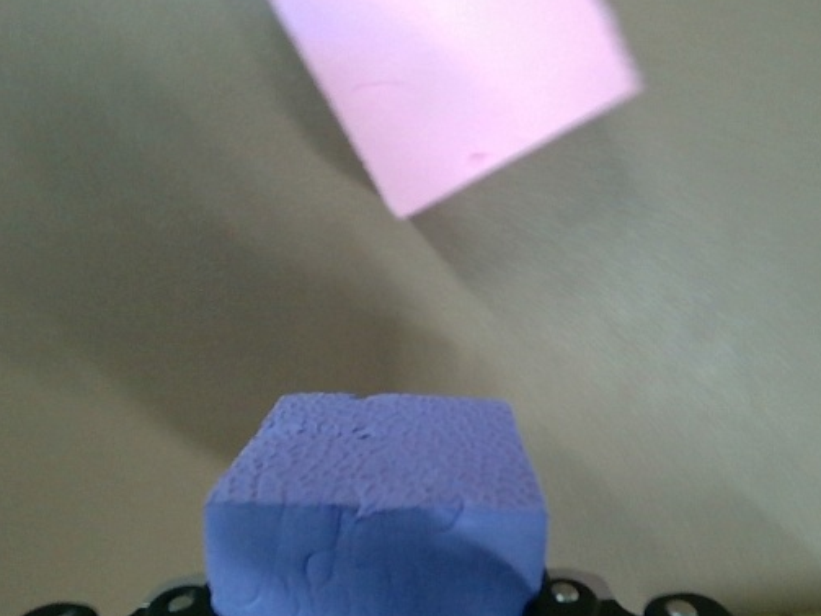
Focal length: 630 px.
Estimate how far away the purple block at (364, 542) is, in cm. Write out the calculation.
True size ~ 5.5 cm
Edge pixels: (206, 542), (544, 542)
Size in pixels = 544 - 206 = 338 px
Distance = focal length * true size / size in pixels = 630 * 5.5 / 338 = 10.3 cm
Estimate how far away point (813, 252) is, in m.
0.205
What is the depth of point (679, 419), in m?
0.215
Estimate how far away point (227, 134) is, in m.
0.197
